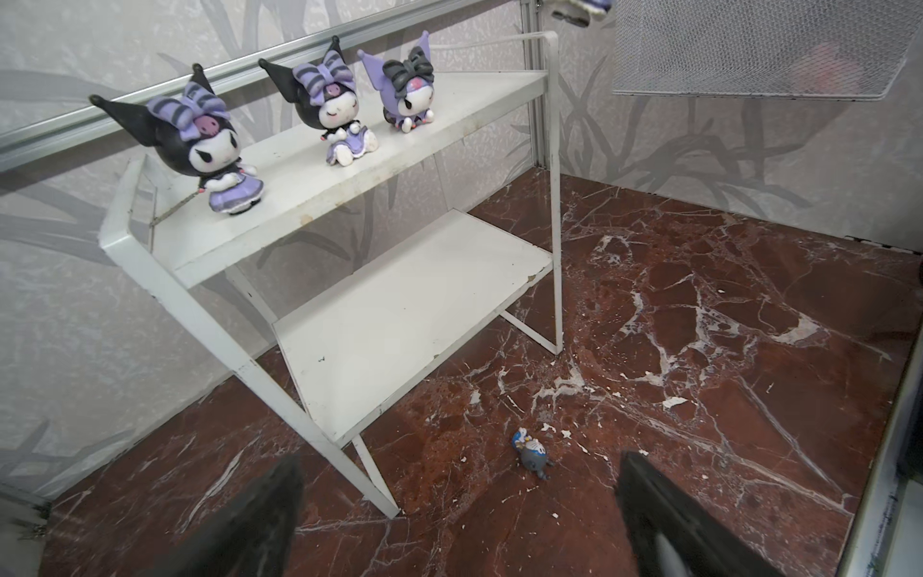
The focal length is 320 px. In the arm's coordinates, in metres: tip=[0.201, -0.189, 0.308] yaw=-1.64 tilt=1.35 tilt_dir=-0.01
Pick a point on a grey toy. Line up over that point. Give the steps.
Grey toy: at (534, 452)
Spot straight below the gripper: below the picture
Gap right in the picture: about 0.026 m
Gap up in the picture: about 0.124 m
Picture right, in the arm's axes = (cos(yaw), sin(yaw)) = (cos(-1.64), sin(-1.64)) = (-0.069, -0.998)
Picture up, in the arm's axes = (-sin(yaw), cos(yaw)) = (0.998, -0.069)
Move = gap right * picture right + gap up * picture up = 0.026 * (-0.069, -0.998) + 0.124 * (0.998, -0.069) = (0.122, -0.035) m
Goal = tip + move = (0.201, -0.189) + (0.122, -0.035) = (0.323, -0.224) m
Distance to move = sqrt(0.122^2 + (-0.035)^2) = 0.127 m
Lined up to begin with (within 0.02 m)? 0.127 >= 0.02, so no
